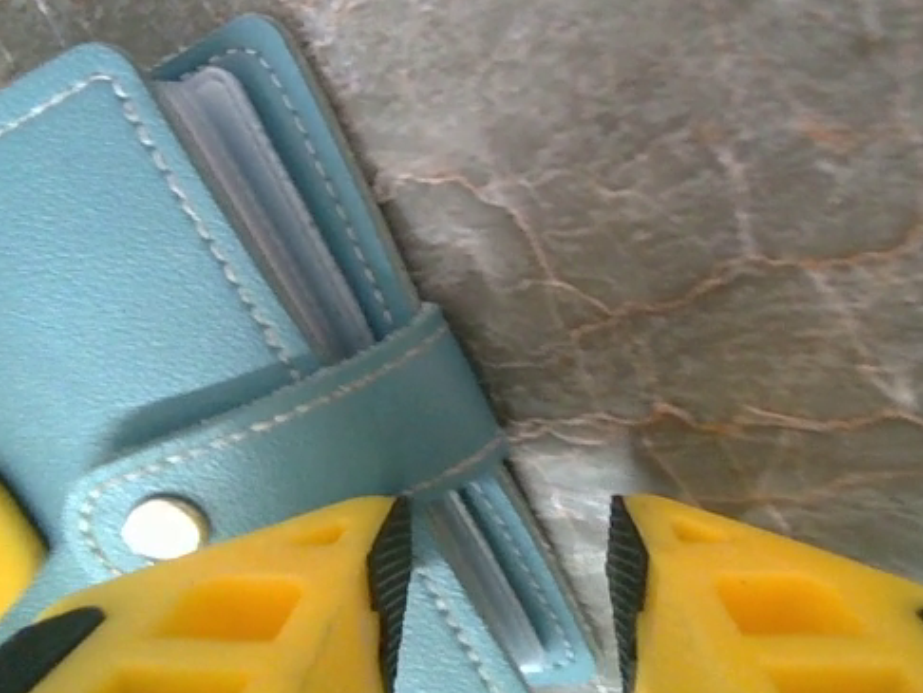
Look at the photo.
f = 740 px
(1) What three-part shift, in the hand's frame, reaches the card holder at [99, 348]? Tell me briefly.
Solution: It's 1.9 inches to the left, 0.9 inches up and 0.2 inches forward.
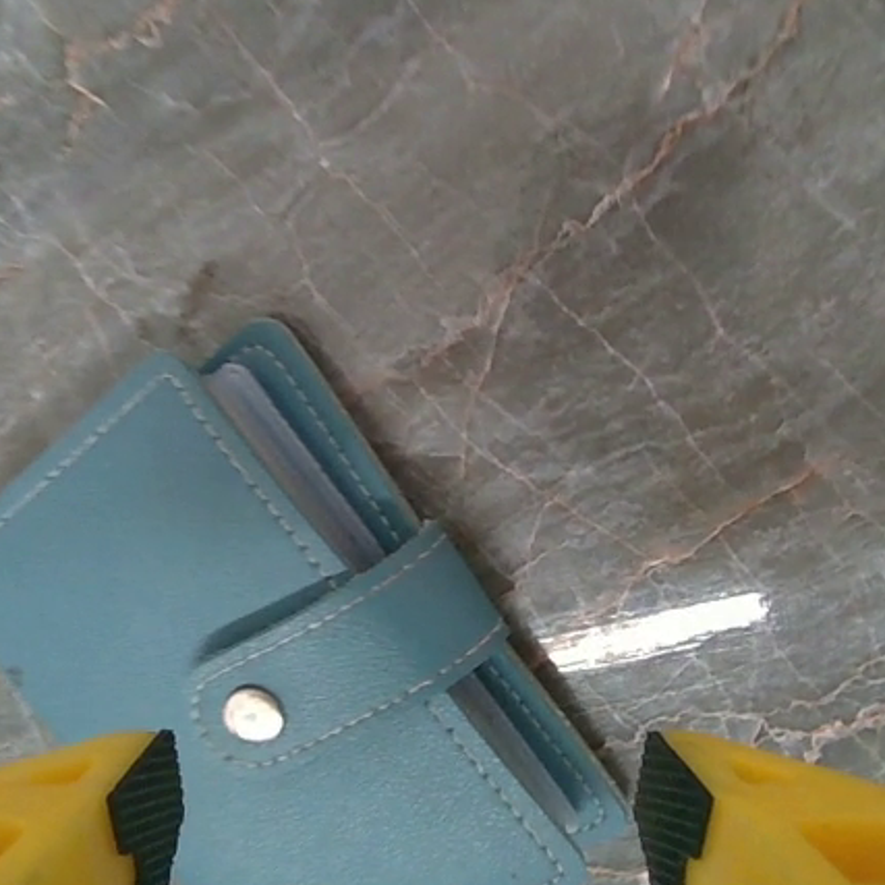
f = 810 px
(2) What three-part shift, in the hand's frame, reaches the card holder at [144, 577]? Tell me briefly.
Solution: It's 1.6 inches to the left, 0.0 inches up and 1.5 inches forward.
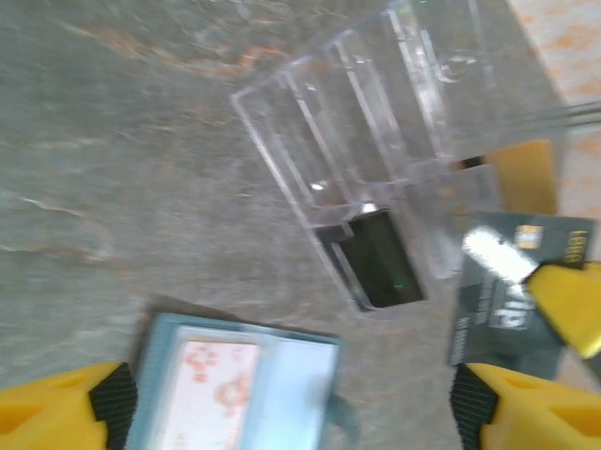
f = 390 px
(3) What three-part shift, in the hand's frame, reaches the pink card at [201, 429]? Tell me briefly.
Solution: It's 1.9 inches to the left, 4.5 inches down and 2.9 inches forward.
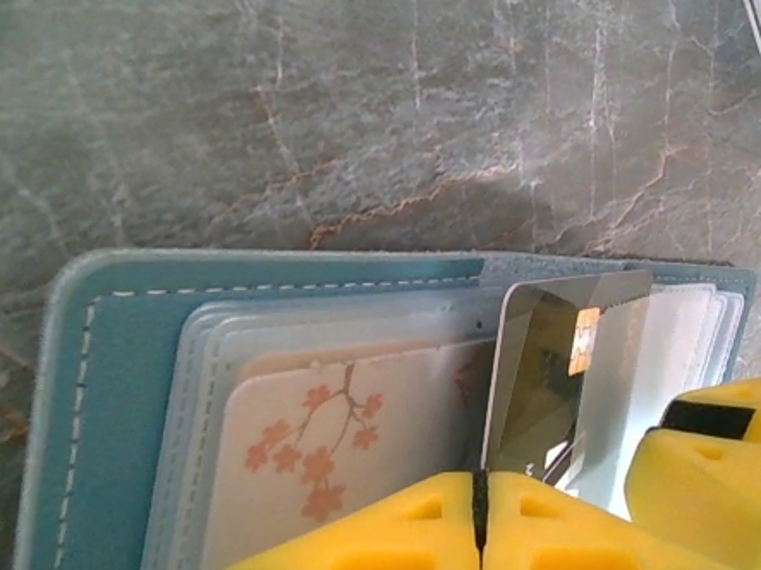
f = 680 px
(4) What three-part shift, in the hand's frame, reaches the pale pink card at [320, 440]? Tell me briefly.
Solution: It's 0.8 inches to the left, 0.6 inches up and 0.2 inches back.
